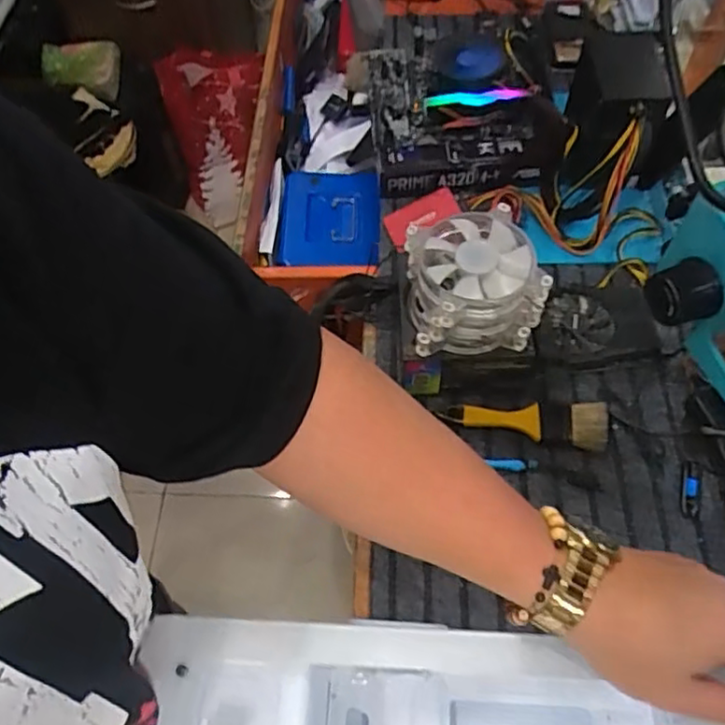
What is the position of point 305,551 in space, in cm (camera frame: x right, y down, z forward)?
(-14.4, 48.3, 167.3)

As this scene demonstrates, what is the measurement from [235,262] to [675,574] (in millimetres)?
325

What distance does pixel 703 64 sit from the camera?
40.97 inches

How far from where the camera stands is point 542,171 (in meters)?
0.932

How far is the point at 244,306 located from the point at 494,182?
65.7 cm

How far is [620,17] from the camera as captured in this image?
107.0cm

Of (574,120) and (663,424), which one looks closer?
(663,424)

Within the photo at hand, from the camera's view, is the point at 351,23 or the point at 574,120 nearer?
the point at 574,120

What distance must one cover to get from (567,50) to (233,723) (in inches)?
41.66

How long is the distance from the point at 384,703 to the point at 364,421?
1.110 feet

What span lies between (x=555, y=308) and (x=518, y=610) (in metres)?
0.468

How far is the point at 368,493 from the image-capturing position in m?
0.397

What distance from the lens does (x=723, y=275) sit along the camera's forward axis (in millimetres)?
526

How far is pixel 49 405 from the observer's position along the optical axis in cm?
26.1

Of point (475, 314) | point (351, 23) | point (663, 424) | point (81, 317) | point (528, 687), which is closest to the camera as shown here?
point (81, 317)

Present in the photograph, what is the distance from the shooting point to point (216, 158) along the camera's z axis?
71.14 inches

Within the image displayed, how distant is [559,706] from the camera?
1.939ft

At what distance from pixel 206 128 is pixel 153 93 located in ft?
0.538

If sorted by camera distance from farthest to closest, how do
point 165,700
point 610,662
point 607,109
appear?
1. point 607,109
2. point 165,700
3. point 610,662

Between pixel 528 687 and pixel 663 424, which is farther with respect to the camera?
pixel 663 424

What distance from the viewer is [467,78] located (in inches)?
35.24

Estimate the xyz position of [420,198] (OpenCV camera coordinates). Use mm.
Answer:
(81, -228, 911)

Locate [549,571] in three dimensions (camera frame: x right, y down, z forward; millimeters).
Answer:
(113, 126, 394)
